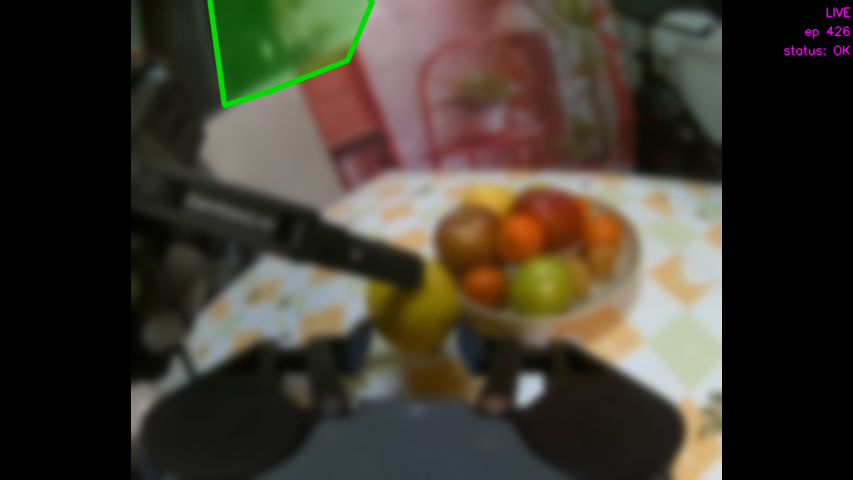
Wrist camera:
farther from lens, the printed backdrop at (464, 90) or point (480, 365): the printed backdrop at (464, 90)
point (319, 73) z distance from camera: 70.6 centimetres
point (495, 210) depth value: 26.8 centimetres
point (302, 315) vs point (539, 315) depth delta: 11.2 centimetres
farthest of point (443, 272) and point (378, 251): point (443, 272)
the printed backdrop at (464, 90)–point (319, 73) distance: 46.4 centimetres
